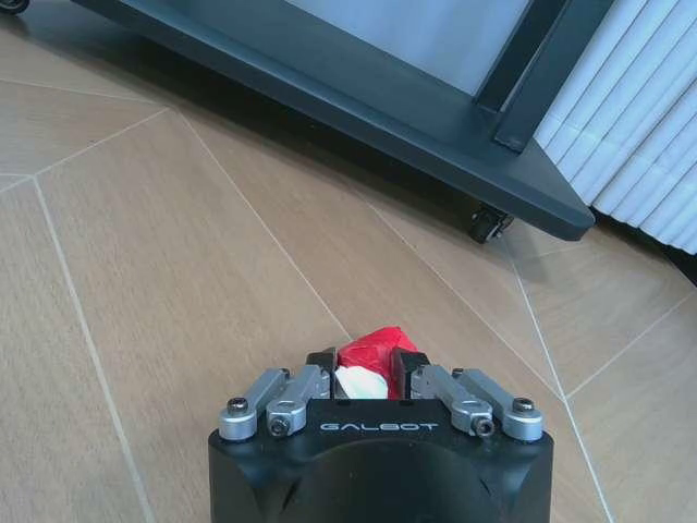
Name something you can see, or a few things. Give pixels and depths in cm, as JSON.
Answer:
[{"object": "red-and-white wrapper", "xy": [368, 362], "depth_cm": 20.5}]

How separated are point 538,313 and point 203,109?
0.405 meters

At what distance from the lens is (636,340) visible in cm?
45.7

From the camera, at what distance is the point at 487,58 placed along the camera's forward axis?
758 millimetres

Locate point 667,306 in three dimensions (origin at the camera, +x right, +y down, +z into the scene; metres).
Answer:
(0.447, 0.057, 0.584)

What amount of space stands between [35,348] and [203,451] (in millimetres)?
89

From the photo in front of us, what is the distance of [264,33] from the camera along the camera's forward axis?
1.511 feet

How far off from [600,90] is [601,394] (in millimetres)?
479

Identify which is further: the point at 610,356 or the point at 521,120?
the point at 521,120

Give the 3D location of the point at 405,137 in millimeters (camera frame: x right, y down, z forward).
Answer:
(57, -117, 389)

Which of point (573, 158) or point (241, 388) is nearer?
point (241, 388)

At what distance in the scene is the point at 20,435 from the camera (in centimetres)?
16.2

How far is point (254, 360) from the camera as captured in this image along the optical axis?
234mm

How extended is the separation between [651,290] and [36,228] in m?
0.723

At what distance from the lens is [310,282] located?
1.004ft

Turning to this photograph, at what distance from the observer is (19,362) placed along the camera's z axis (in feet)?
0.597

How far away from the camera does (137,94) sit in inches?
16.62

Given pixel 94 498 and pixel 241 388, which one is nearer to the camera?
pixel 94 498
